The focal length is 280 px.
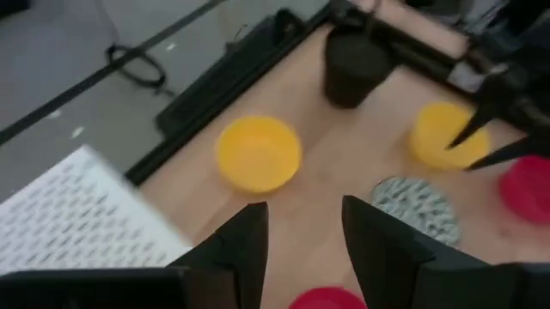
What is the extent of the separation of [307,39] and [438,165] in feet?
1.14

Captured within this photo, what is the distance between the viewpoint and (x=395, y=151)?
0.47m

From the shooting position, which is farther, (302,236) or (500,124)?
(500,124)

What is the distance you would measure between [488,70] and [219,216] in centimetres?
36.6

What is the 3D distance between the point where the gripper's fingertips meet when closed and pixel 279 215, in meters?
0.29

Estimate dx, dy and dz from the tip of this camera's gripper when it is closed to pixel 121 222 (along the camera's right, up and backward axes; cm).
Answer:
(-14.7, -3.9, -13.4)

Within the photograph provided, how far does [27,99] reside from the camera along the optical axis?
1416 millimetres

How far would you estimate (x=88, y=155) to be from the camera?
26.8cm

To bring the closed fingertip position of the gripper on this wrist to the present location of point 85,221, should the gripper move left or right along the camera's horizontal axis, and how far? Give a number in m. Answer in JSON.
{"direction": "left", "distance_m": 0.177}

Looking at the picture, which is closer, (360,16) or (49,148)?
(360,16)

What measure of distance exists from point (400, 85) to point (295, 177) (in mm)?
293

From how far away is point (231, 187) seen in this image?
41.0 cm

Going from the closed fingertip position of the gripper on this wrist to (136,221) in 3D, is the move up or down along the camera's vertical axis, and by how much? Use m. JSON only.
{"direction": "down", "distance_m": 0.037}

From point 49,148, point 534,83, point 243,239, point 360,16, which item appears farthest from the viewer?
point 49,148

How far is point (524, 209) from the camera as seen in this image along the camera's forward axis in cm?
41.0

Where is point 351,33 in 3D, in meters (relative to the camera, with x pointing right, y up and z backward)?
(0.122, 0.206, -0.460)

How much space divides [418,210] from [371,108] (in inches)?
8.27

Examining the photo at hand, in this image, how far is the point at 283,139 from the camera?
0.42 m

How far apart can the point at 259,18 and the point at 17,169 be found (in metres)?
1.59

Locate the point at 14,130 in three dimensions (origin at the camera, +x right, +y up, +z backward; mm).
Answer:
(-1269, 128, -1328)

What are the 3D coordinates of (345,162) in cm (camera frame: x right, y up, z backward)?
(11.0, -0.8, -44.7)

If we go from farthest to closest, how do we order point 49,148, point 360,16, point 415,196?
1. point 49,148
2. point 360,16
3. point 415,196

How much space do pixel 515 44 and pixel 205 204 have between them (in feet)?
1.29

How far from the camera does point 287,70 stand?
527mm

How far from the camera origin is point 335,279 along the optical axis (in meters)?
0.36

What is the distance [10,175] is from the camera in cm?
122.6

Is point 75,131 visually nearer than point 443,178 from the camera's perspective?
No
